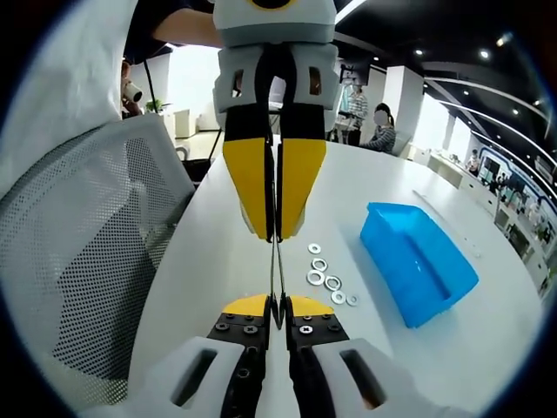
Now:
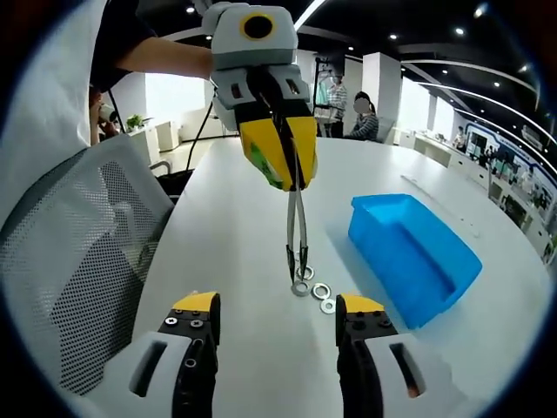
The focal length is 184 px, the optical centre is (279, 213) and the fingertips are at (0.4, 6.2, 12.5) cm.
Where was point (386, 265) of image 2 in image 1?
[392, 267]
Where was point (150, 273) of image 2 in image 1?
[164, 257]
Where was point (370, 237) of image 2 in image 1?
[379, 240]
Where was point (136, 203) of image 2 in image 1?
[158, 183]
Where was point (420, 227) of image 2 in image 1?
[426, 240]
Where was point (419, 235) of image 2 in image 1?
[424, 247]
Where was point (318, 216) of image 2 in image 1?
[334, 214]
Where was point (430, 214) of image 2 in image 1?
[436, 227]
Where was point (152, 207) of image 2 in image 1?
[174, 189]
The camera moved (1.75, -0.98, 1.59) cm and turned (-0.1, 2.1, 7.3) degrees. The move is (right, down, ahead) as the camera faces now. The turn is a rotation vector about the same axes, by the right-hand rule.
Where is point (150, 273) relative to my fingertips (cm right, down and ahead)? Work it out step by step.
Same point in image 1: (164, 257)
Lens distortion: too large to triangulate
Depth ≈ 16.4 cm
Right of the camera ≈ -14.8 cm
Down from the camera ≈ 7.0 cm
Offset = (right, down, depth) − fingertips = (-14.8, 7.0, 16.4) − (0.4, 6.2, 12.5) = (-15.2, 0.8, 3.9) cm
Between the fingers? no
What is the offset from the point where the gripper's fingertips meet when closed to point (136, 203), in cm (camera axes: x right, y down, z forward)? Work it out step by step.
Same point in image 1: (158, 183)
Lens distortion: too large to triangulate
Depth ≈ 21.4 cm
Right of the camera ≈ -21.5 cm
Down from the camera ≈ -1.4 cm
Offset = (right, down, depth) − fingertips = (-21.5, -1.4, 21.4) − (0.4, 6.2, 12.5) = (-21.9, -7.6, 8.9) cm
Between the fingers? no
